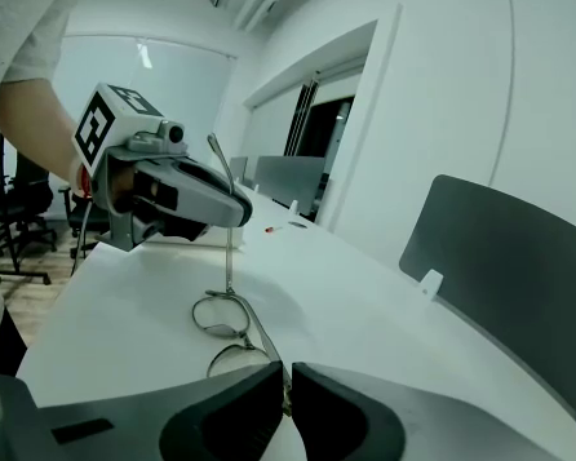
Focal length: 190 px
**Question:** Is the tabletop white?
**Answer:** Yes, it is.

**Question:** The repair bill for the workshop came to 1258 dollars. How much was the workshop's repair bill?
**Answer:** The repair bill was 1258 dollars.

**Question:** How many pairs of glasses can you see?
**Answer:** One pair.

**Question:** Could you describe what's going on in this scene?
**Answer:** A person is holding a gripper device with a black-and-white square marker on it over a long pale table, and a pair of wire-framed eyeglasses is being handled near the camera's own gripper. Dark grey divider panels stand along the table. Office chairs and a wooden-looking floor are visible in the background on the left.

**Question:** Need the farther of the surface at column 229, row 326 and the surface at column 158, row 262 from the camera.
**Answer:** surface at column 158, row 262

